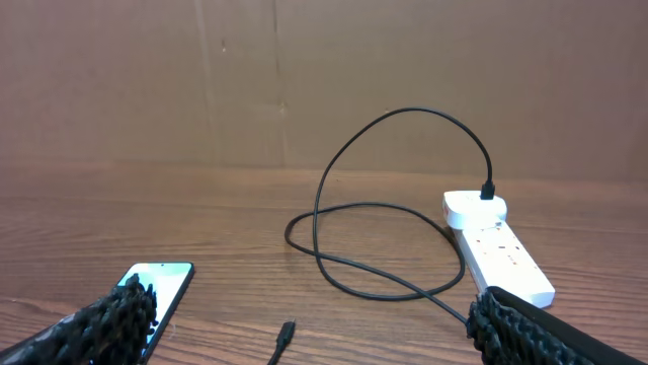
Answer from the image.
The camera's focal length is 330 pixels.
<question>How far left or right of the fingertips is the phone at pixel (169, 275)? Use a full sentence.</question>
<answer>Laterally, the phone at pixel (169, 275) lies away from the gripper tips by 170 mm left.</answer>
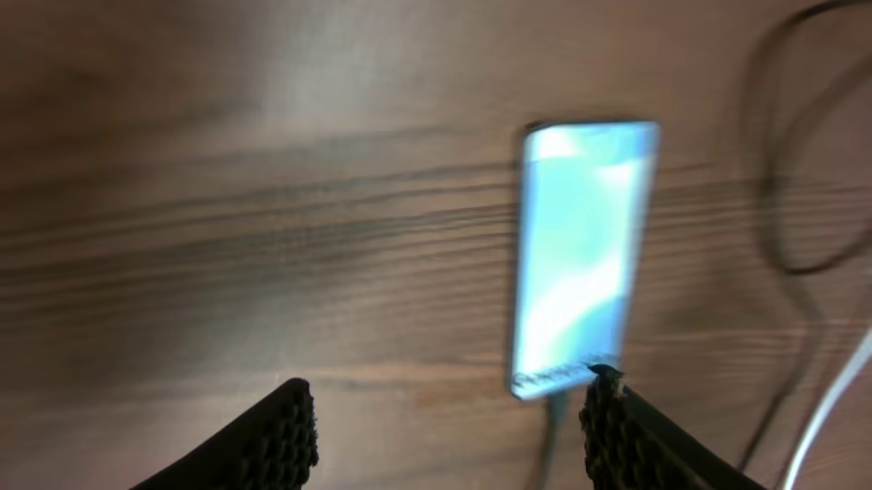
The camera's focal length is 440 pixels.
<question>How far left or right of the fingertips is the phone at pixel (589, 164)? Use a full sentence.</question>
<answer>Laterally, the phone at pixel (589, 164) lies away from the gripper tips by 76 mm right.</answer>
